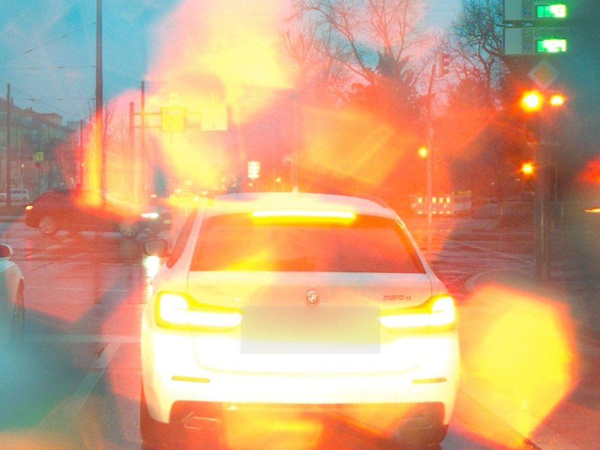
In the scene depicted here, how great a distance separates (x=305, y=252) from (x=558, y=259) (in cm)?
129

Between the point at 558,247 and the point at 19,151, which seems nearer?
the point at 558,247

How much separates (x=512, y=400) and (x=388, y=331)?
0.69 m

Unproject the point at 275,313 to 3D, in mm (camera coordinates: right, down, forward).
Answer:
(-131, 433, 4923)

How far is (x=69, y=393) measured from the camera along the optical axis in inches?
195

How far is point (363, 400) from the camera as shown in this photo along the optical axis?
4.94 metres

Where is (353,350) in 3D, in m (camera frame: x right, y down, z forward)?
(0.27, 0.61, 4.94)

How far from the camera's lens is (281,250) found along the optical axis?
4920 millimetres

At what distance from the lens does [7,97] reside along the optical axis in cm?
4714

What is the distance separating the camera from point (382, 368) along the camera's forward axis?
16.2ft

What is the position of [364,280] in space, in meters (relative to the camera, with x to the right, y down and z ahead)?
(0.33, 0.27, 4.99)

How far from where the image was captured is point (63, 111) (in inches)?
1884

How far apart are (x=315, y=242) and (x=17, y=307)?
13.7 ft

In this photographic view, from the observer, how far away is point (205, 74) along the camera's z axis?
68464 millimetres

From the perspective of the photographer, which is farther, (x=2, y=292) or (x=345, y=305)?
(x=2, y=292)

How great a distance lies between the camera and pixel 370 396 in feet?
16.1

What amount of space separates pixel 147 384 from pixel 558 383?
81.7 inches

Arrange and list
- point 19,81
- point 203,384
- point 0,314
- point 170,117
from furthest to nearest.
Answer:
point 170,117 → point 19,81 → point 0,314 → point 203,384

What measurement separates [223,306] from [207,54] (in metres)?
64.8

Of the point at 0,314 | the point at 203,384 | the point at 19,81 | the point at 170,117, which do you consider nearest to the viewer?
the point at 203,384

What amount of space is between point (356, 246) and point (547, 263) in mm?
970

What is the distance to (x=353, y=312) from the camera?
195 inches

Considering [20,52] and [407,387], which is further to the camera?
[20,52]
